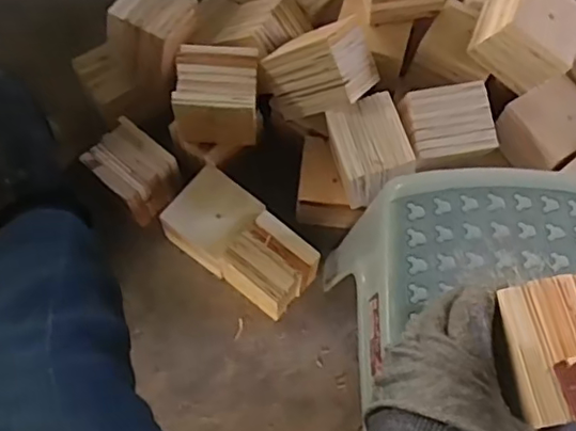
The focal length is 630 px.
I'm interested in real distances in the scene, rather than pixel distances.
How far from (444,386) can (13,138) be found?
1.912ft

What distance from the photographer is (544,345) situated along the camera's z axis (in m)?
0.41

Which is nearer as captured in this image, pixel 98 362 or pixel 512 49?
pixel 98 362

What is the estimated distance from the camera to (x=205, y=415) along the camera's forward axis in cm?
77.0

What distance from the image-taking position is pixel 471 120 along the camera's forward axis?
0.72m

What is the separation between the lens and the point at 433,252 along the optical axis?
523 mm

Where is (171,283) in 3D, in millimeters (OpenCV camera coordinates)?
(-156, 91, 846)

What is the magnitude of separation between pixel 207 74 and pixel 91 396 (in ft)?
1.46

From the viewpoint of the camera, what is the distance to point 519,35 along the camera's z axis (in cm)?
70.0

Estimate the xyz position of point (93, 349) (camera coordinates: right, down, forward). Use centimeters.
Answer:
(-14.3, 9.9, 46.4)

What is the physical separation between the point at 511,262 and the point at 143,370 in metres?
0.48

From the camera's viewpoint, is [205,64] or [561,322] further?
[205,64]

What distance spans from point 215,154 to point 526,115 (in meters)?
0.39

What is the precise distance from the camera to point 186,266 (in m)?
0.85

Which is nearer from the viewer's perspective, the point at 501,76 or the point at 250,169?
the point at 501,76

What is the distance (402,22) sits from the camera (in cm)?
80.8

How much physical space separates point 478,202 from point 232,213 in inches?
13.16

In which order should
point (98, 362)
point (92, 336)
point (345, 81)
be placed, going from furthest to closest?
point (345, 81) > point (92, 336) > point (98, 362)

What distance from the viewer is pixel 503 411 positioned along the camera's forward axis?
402 mm

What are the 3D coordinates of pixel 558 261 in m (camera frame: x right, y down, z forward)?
(0.229, 0.039, 0.523)

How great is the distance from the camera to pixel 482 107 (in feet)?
2.37

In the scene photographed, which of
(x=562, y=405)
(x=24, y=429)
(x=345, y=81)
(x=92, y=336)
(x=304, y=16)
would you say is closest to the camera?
(x=24, y=429)

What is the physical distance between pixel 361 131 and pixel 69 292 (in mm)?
361
